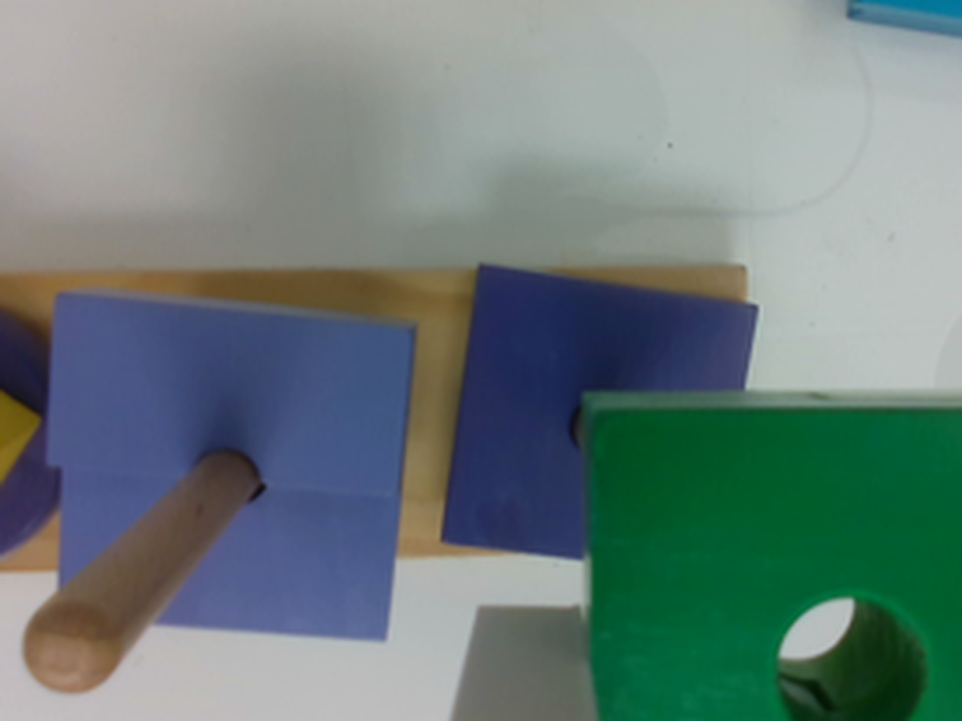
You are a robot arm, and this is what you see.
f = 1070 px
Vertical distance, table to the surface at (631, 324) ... 3.4 centimetres
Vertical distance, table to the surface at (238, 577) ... 7.9 centimetres
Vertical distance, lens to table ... 32.6 centimetres
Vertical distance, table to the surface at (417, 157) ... 0.0 centimetres
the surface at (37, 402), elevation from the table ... 3.9 centimetres
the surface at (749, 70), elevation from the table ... 0.0 centimetres
